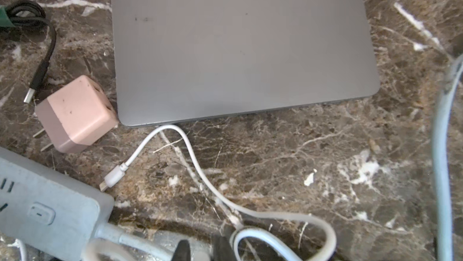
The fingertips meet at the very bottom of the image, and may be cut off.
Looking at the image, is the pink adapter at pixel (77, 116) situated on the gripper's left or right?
I'm going with left.
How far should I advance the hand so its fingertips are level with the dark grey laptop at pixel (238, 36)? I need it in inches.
4.7 inches in the pointing direction.
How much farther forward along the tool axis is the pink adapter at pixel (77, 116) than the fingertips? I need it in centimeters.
Roughly 7.6 centimeters.
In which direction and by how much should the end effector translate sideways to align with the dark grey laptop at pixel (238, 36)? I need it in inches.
Close to 1.1 inches to the right.
